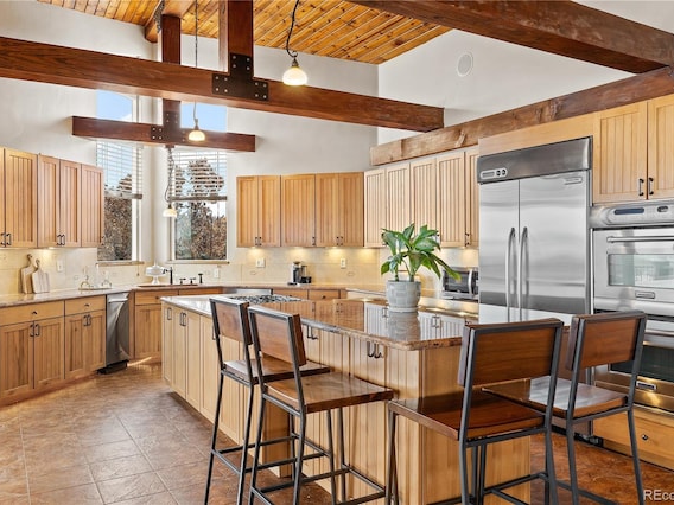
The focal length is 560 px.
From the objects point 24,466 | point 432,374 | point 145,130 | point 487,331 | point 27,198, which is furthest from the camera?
point 145,130

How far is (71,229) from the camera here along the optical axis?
6.04 metres

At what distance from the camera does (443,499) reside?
2.41 m

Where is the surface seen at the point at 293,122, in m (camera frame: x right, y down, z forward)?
(-0.57, -1.70, 7.29)

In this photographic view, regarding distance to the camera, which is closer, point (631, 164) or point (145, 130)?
point (631, 164)

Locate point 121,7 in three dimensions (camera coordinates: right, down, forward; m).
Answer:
(-2.43, -2.76, 6.29)

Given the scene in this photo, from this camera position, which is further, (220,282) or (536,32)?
(220,282)

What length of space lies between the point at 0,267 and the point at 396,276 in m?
4.31

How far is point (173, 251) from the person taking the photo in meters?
7.46

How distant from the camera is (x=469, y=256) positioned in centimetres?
560

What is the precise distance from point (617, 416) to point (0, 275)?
5472 millimetres

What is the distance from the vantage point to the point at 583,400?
228 cm

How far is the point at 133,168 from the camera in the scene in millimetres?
7298

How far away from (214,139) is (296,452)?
182 inches

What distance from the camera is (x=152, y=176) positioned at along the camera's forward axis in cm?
748

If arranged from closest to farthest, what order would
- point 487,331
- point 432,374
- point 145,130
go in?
point 487,331 → point 432,374 → point 145,130

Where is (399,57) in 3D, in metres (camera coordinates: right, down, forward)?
(0.77, -2.42, 6.91)

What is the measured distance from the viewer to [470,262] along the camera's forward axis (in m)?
5.59

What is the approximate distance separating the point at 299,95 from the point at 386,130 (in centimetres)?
202

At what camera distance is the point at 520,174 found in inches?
166

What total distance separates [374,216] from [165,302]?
2.71m

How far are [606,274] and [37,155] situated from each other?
5245mm

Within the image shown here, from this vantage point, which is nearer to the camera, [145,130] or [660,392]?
[660,392]
